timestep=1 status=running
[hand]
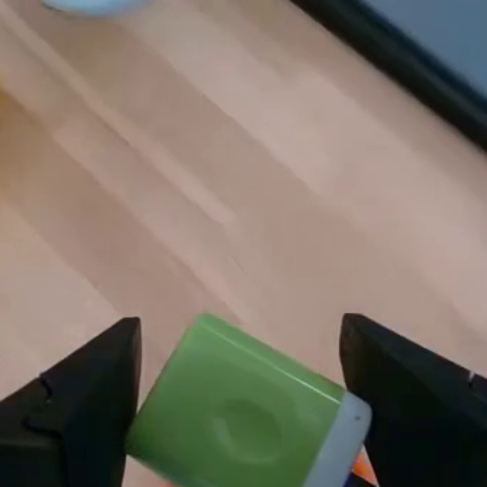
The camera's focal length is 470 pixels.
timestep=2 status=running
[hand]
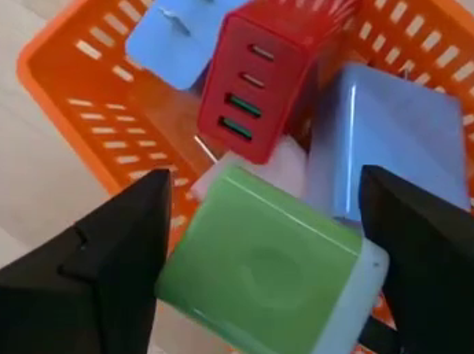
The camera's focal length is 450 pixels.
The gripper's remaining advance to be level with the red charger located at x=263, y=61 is 22 mm.
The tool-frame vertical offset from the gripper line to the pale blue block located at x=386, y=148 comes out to 4 mm up.
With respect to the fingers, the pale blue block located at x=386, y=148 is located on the right.
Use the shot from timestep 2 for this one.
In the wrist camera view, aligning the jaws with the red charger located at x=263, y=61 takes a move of 1 mm left and 27 mm up.
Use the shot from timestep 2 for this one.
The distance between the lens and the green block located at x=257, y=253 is 77 mm.
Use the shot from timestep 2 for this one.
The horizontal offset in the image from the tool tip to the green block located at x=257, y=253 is 5 mm left.
